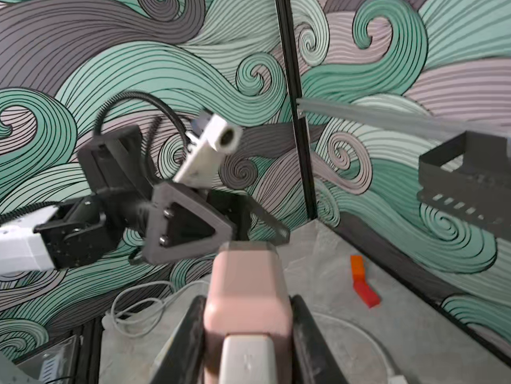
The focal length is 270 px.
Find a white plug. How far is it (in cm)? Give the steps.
Pixel: (247, 364)
Edges: (220, 366), (277, 366)
Apparent size = 277 - 220 = 57 px
True size ≈ 1.5 cm
Distance = focal length × true size / apparent size = 270 × 1.5 / 57 = 7.1 cm
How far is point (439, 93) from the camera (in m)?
0.480
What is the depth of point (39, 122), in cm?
61.7
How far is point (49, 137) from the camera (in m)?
0.632
